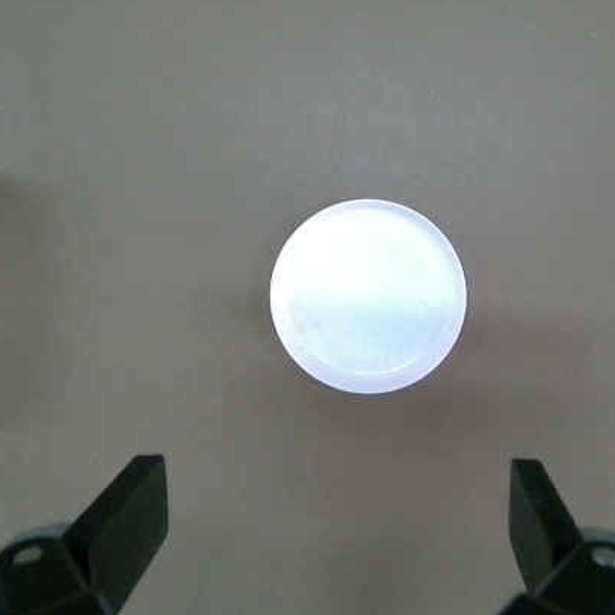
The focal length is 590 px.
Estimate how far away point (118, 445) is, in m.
0.591
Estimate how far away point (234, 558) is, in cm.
59.8
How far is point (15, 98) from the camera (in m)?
0.564
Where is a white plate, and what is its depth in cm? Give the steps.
Pixel: (367, 292)
Edge pixels: (299, 227), (437, 365)
Size in pixels = sqrt((437 - 299)^2 + (365 - 227)^2) = 195 px
True size: about 18.6 cm
Depth = focal length * true size / size in pixels = 590 * 18.6 / 195 = 56.3 cm
